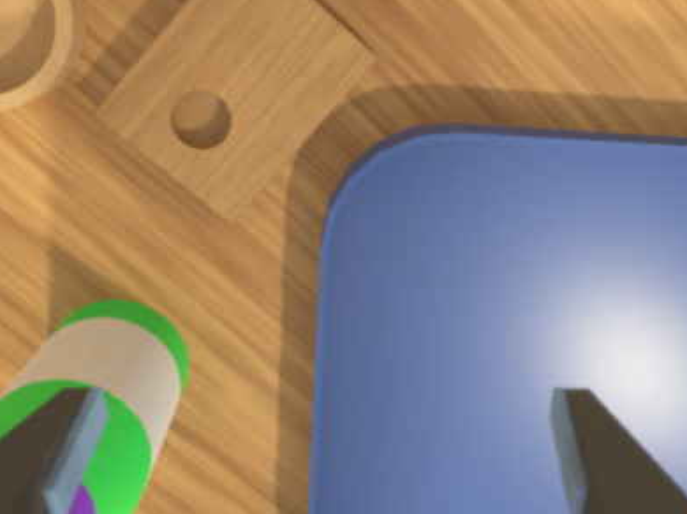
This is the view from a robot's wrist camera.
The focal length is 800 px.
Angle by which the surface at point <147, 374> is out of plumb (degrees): 0
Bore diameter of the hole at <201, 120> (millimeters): 18
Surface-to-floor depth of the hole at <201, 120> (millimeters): 7
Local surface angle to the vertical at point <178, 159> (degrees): 90
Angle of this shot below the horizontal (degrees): 71
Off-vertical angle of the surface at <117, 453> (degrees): 27
